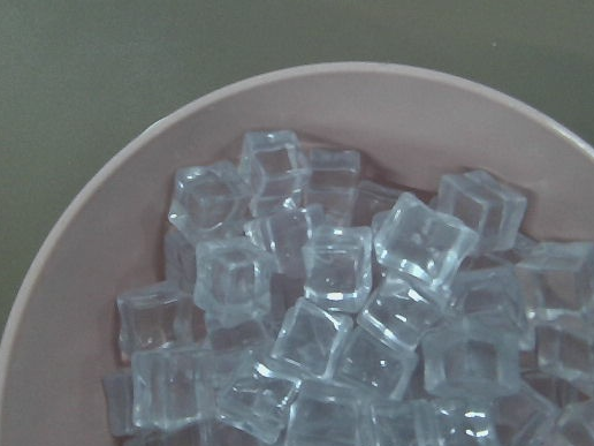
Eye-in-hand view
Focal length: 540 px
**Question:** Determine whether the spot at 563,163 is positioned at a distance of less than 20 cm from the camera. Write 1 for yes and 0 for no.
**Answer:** 1

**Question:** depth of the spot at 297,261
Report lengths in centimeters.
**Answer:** 19 cm

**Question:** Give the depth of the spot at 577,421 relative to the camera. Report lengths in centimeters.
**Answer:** 17 cm

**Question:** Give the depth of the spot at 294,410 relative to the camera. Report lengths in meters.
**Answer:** 0.17 m

